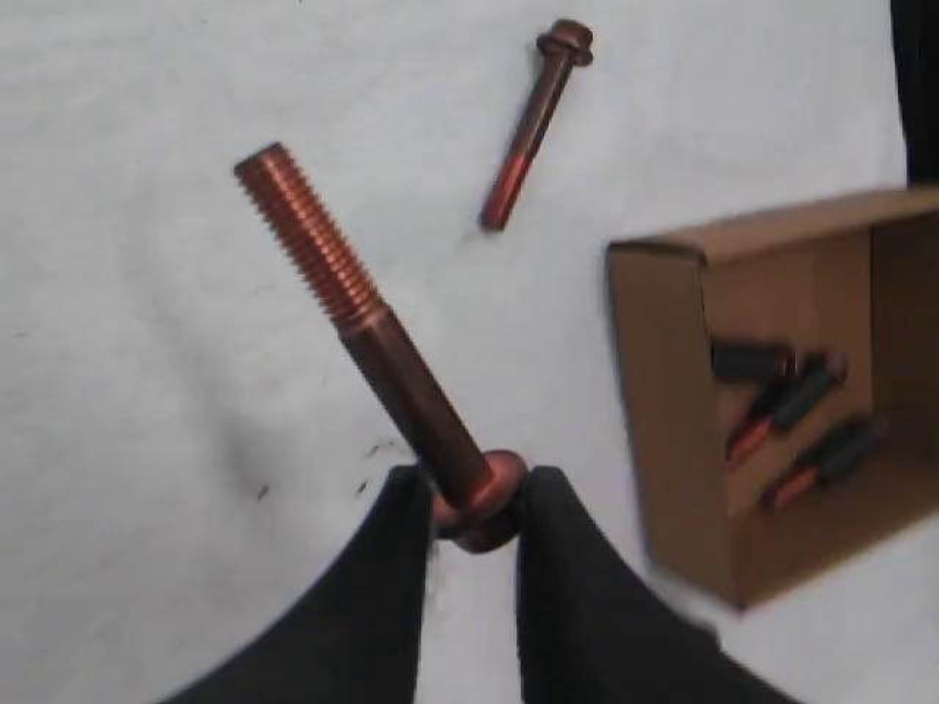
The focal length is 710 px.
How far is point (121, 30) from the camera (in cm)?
19.2
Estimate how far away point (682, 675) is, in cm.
6.3
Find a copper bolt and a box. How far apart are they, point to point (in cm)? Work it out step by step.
Copper bolt: at (380, 335), depth ≈ 9.3 cm
Box: at (662, 396), depth ≈ 26.5 cm
Gap in the image plane ≈ 8.6 cm
Depth gap = 26.5 − 9.3 = 17.2 cm
Total distance = √(gap in the image plane² + depth gap²) = √(8.6² + 17.2²) = 19.2 cm
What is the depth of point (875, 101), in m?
0.332
